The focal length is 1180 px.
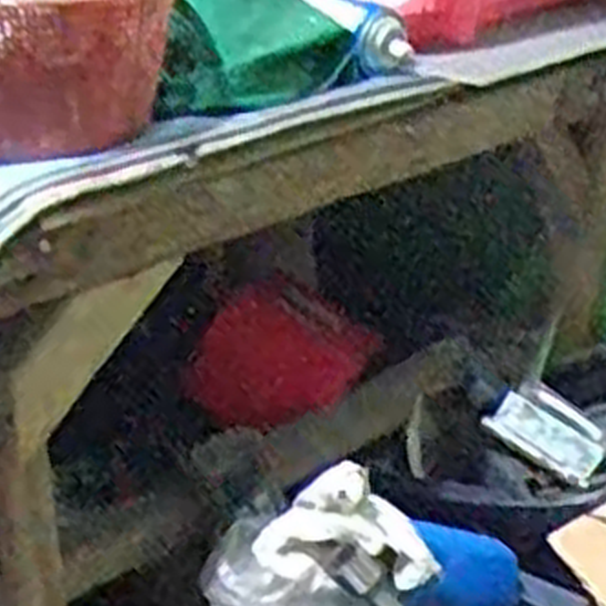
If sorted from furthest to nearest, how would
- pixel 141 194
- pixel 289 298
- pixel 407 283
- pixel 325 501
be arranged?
pixel 407 283 → pixel 289 298 → pixel 325 501 → pixel 141 194

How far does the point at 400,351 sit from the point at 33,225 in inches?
18.71

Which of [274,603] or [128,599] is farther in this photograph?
[128,599]

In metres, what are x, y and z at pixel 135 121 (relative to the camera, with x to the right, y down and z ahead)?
(-0.117, -0.126, 0.830)

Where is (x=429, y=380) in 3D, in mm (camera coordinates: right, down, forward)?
(121, 74, 1135)

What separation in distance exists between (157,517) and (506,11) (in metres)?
0.508

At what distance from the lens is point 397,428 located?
1140 mm

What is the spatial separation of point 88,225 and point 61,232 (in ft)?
0.070

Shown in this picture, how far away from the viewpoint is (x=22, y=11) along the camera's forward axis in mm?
727

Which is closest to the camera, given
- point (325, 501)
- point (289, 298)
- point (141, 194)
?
point (141, 194)

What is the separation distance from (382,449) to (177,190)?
45.6 cm

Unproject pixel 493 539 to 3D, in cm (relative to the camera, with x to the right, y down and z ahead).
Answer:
(16.2, 20.0, 100.3)

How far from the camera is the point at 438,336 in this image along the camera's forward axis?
1.116 meters

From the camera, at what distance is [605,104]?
1.091 metres

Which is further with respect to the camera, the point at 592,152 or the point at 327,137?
the point at 592,152

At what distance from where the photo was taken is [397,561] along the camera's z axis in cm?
81.9

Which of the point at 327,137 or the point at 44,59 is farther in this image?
the point at 327,137

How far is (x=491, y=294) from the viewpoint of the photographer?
3.723 feet

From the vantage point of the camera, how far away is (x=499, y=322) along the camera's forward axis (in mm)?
1159

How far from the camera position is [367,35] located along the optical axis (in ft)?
2.876

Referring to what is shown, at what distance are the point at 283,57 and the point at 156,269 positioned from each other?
17.9 cm

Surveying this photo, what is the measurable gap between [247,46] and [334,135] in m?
0.087

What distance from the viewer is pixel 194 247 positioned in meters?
0.820
